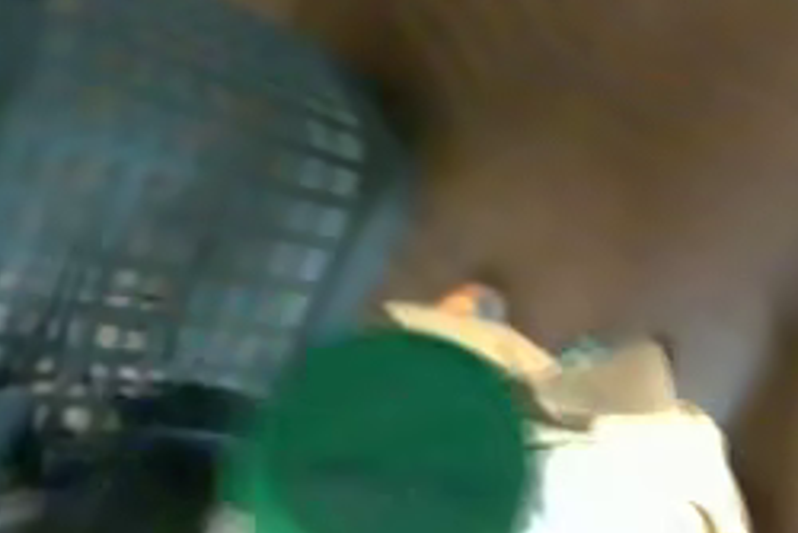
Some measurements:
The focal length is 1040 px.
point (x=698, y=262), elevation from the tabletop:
0 mm
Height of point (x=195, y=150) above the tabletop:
154 mm
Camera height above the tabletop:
315 mm
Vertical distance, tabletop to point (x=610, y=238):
0 mm
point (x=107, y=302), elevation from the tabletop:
172 mm
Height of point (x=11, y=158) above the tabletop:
248 mm
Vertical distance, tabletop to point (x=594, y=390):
106 mm
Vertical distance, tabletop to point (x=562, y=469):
81 mm
